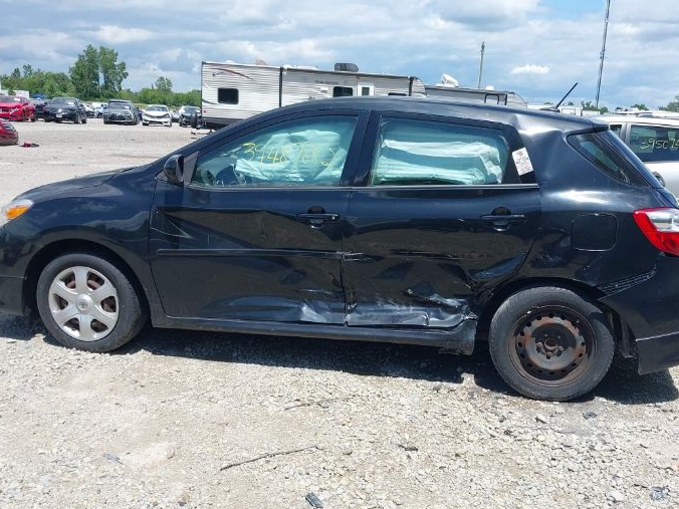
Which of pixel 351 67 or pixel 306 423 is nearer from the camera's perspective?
pixel 306 423

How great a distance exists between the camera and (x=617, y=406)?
4391 millimetres

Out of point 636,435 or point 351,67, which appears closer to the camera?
point 636,435

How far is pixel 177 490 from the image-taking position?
3341 mm

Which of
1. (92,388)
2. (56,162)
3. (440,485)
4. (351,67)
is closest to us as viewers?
(440,485)

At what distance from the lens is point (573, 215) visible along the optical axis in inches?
165

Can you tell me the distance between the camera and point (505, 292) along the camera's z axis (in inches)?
174

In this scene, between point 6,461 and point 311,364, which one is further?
point 311,364

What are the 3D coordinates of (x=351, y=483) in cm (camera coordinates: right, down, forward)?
(6, 113, 343)

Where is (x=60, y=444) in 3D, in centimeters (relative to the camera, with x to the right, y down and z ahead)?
(-147, 100, 372)

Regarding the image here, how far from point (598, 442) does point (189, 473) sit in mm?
2254

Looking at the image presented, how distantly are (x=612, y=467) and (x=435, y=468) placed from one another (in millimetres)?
951

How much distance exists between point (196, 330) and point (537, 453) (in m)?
2.60

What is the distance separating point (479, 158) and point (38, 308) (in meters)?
3.21

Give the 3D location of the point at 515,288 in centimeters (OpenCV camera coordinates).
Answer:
(112, 22, 440)

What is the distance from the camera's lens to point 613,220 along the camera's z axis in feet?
13.6

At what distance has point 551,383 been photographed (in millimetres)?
4370

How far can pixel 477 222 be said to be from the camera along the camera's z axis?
14.0 feet

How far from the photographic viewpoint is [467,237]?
4297mm

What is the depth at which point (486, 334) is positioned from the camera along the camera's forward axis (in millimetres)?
4670

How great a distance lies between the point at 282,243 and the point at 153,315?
3.50ft

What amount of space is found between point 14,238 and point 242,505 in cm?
277

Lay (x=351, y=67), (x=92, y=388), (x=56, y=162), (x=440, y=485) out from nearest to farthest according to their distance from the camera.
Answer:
(x=440, y=485) → (x=92, y=388) → (x=56, y=162) → (x=351, y=67)
